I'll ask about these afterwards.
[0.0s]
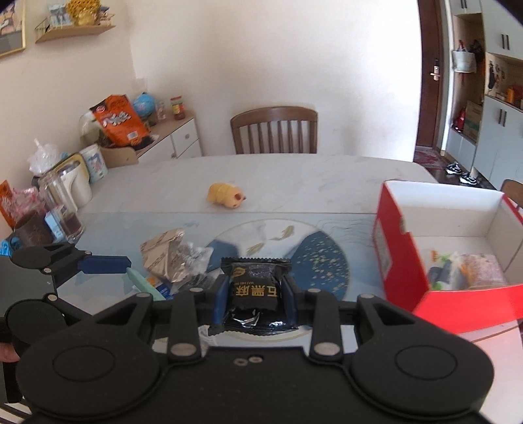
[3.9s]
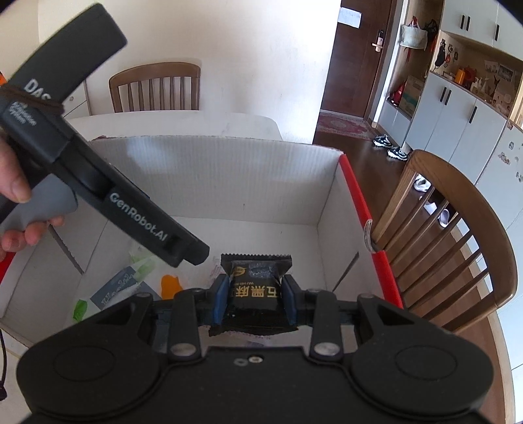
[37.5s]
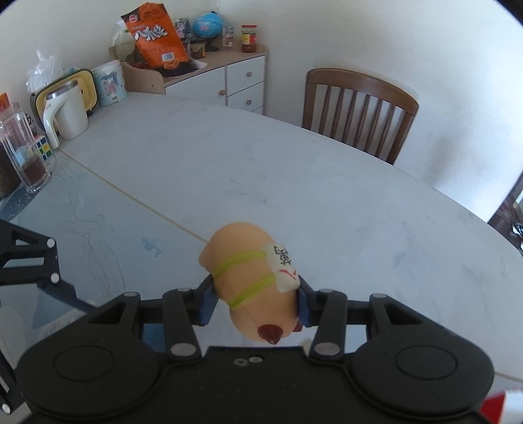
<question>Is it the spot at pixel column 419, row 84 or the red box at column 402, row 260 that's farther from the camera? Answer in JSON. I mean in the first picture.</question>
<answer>{"value": "spot at pixel column 419, row 84"}</answer>
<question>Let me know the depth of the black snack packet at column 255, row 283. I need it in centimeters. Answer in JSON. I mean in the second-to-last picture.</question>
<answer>{"value_cm": 13.5}</answer>
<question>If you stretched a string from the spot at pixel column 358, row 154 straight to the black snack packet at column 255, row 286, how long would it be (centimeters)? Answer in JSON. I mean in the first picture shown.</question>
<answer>{"value_cm": 135.4}</answer>
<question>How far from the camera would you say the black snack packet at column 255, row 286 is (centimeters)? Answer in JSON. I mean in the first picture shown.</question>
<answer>{"value_cm": 13.1}</answer>
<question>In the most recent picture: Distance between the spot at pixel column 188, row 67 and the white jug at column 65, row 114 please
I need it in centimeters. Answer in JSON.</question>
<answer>{"value_cm": 39.0}</answer>
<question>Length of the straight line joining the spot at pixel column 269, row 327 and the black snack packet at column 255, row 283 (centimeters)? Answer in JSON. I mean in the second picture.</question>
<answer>{"value_cm": 2.7}</answer>
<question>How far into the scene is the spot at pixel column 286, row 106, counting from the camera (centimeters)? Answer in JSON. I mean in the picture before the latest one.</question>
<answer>{"value_cm": 113.2}</answer>
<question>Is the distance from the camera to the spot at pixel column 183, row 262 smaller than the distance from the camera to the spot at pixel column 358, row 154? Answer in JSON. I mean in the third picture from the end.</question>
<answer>{"value": true}</answer>
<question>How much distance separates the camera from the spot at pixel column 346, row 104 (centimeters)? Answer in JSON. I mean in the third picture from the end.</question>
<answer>{"value_cm": 111.8}</answer>
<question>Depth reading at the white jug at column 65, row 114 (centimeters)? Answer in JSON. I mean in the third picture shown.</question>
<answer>{"value_cm": 38.4}</answer>
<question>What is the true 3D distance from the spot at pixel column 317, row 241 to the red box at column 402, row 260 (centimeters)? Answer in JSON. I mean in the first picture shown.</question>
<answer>{"value_cm": 16.9}</answer>
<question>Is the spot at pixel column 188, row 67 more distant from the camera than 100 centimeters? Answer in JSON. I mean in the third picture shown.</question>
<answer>{"value": false}</answer>
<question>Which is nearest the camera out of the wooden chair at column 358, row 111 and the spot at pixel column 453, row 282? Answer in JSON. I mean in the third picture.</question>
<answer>{"value": "spot at pixel column 453, row 282"}</answer>
